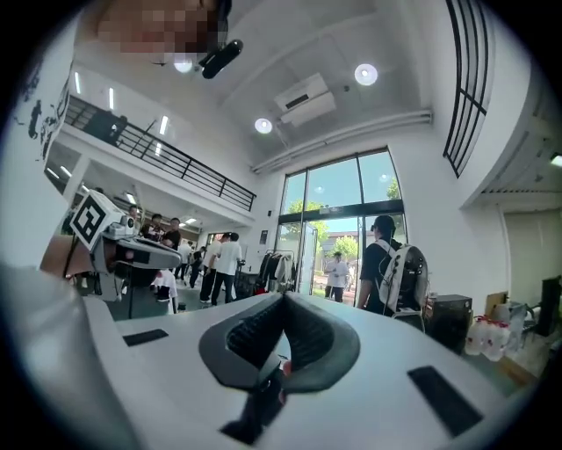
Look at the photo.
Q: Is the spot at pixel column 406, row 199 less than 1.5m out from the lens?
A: no
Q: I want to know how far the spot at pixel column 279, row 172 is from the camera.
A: Its depth is about 5.4m.
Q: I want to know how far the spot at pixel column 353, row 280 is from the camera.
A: 3.1m from the camera.
